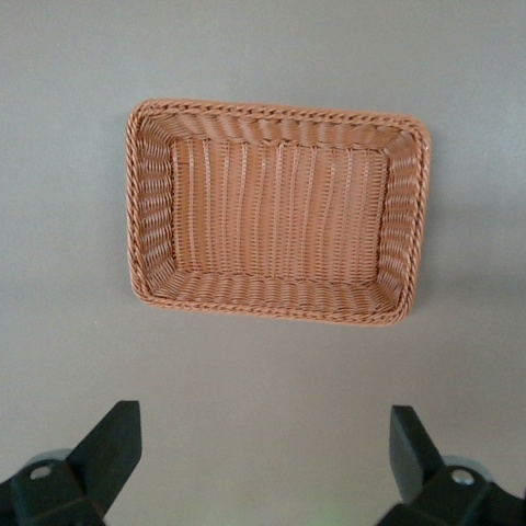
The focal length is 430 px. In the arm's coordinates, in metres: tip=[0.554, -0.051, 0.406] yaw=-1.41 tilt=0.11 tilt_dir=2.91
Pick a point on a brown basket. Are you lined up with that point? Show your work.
Brown basket: pixel (271, 210)
Going straight down, the gripper lands at: (298, 256)
Offset right in the picture ≈ -0.034 m
Offset up in the picture ≈ 0.061 m
Picture right, in the arm's axes = (cos(yaw), sin(yaw)) = (cos(-1.41), sin(-1.41)) = (0.160, -0.987)
Picture up, in the arm's axes = (-sin(yaw), cos(yaw)) = (0.987, 0.160)
Move = offset right * picture right + offset up * picture up = -0.034 * (0.160, -0.987) + 0.061 * (0.987, 0.160) = (0.055, 0.043) m
Goal = tip + move = (0.554, -0.051) + (0.055, 0.043) = (0.609, -0.008) m
Distance to move = sqrt(0.055^2 + 0.043^2) = 0.070 m
Lined up (within 0.02 m)? 0.070 >= 0.02, so no
